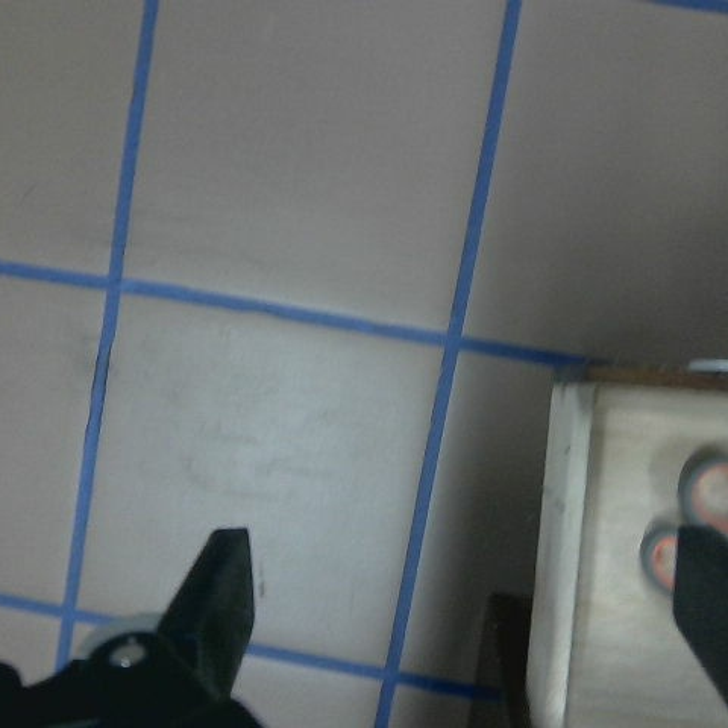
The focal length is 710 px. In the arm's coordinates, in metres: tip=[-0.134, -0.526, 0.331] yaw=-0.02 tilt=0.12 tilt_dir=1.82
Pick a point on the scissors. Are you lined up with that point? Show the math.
Scissors: at (722, 496)
Spot straight below the gripper: (456, 373)
Error right in the image: about 0.137 m
Error up in the image: about -0.053 m
Image right, in the arm's axes = (cos(yaw), sin(yaw)) = (cos(-0.02), sin(-0.02)) = (1.000, -0.020)
Image up, in the arm's axes = (-sin(yaw), cos(yaw)) = (0.020, 1.000)
Move = error right * image right + error up * image up = 0.137 * (1.000, -0.020) + (-0.053) * (0.020, 1.000) = (0.136, -0.056) m
Goal = tip + move = (-0.134, -0.526) + (0.136, -0.056) = (0.002, -0.582) m
Distance to move = sqrt(0.136^2 + (-0.056)^2) = 0.147 m
Lined up (within 0.02 m)? 0.147 >= 0.02, so no
